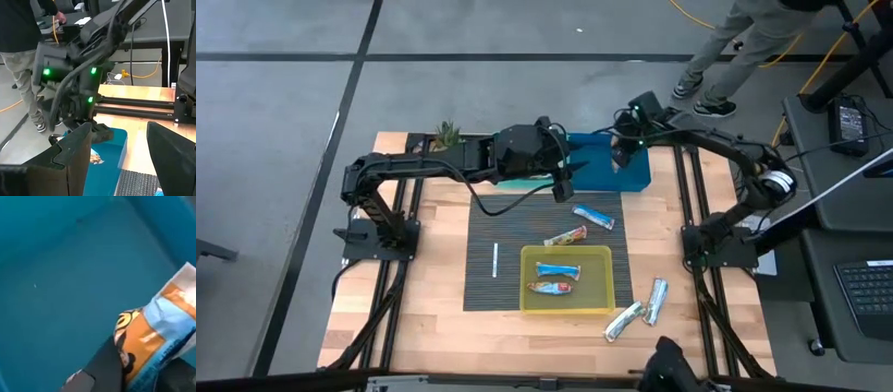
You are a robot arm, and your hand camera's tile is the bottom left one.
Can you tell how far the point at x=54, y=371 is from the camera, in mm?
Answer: 214 mm
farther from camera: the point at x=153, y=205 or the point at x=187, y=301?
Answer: The point at x=153, y=205
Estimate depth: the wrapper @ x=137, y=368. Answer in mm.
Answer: 78 mm
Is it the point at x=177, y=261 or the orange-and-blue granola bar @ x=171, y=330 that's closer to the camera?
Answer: The orange-and-blue granola bar @ x=171, y=330
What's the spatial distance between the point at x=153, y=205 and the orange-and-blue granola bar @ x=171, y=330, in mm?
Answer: 162 mm
